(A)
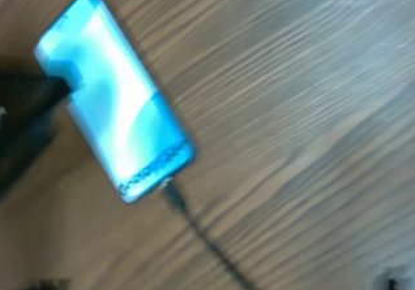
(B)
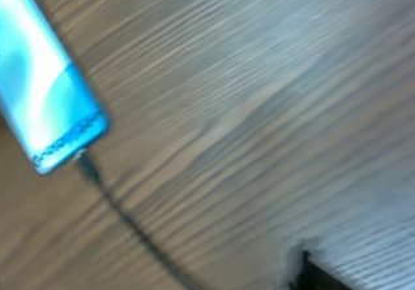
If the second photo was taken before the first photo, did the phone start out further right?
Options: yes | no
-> no
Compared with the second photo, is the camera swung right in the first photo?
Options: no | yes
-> no
